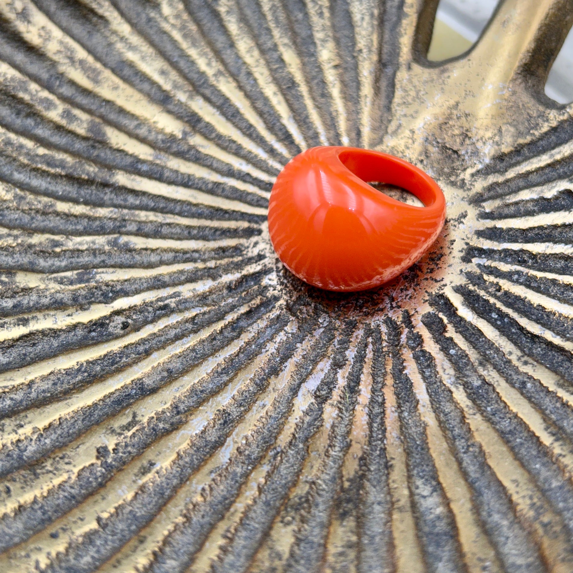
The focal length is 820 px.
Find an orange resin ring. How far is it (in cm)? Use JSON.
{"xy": [351, 217], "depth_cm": 13.3}
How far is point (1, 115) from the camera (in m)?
0.16
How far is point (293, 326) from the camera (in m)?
0.15
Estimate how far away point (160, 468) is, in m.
0.13
